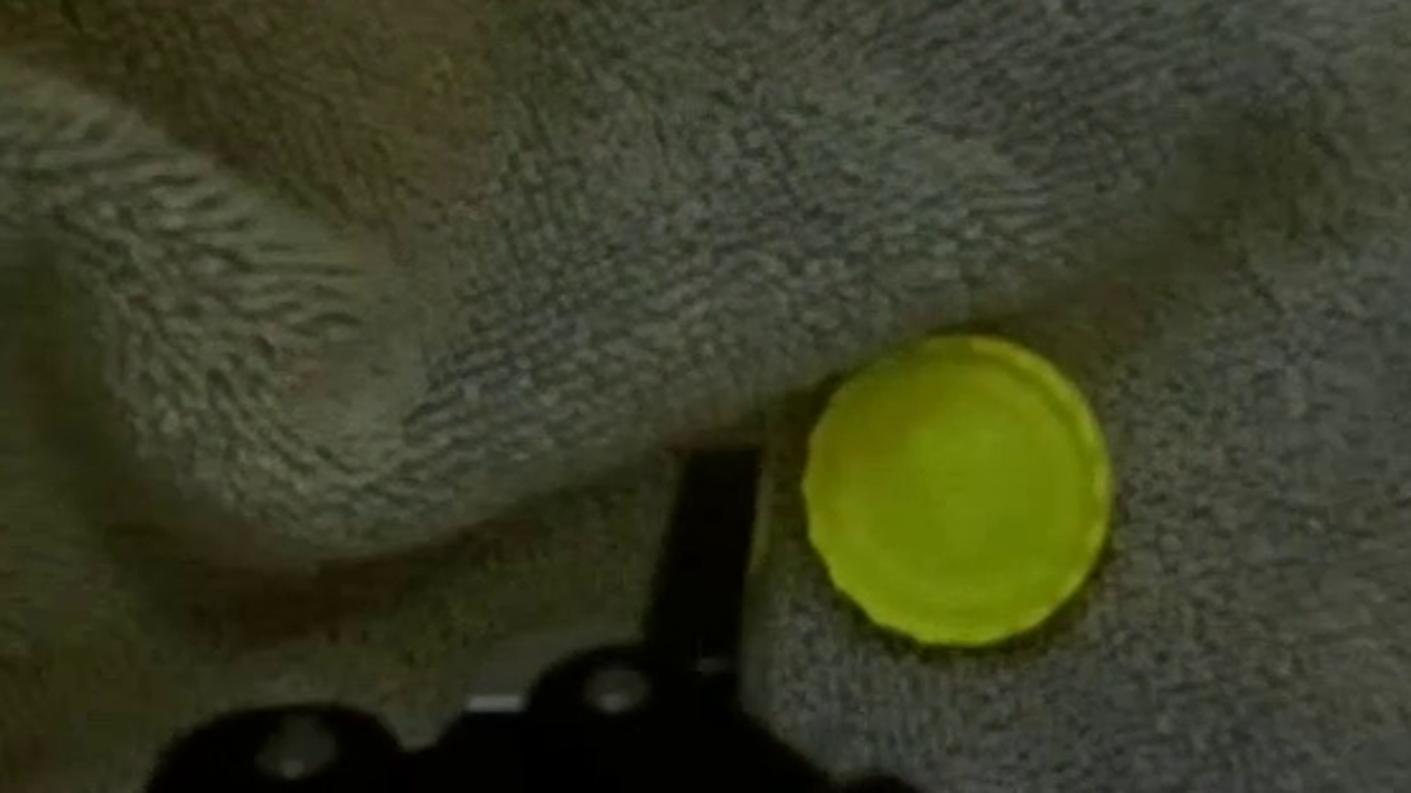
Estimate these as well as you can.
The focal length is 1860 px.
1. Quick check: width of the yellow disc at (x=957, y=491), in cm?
3.1
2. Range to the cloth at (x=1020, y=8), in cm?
17.7
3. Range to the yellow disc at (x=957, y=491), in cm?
18.4
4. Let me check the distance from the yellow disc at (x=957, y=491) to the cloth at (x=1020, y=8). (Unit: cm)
4.7
